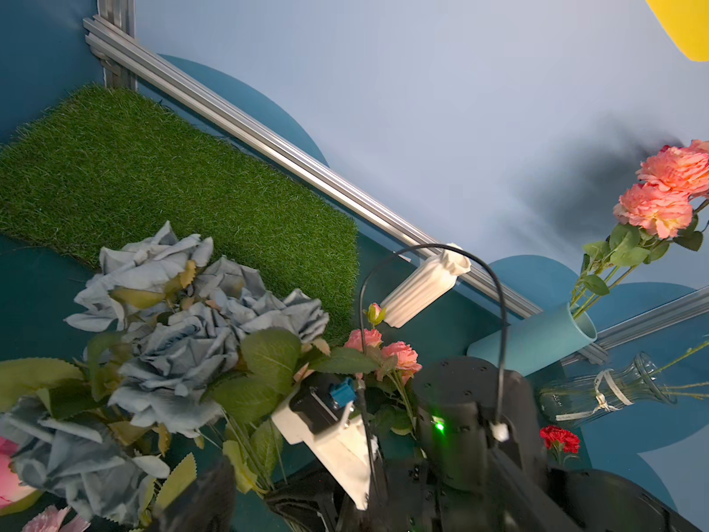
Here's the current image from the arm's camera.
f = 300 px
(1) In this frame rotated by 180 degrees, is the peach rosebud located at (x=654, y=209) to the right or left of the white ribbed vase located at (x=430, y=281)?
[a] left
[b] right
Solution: [a]
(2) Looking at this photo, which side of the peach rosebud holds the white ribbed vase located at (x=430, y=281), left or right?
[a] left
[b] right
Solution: [a]
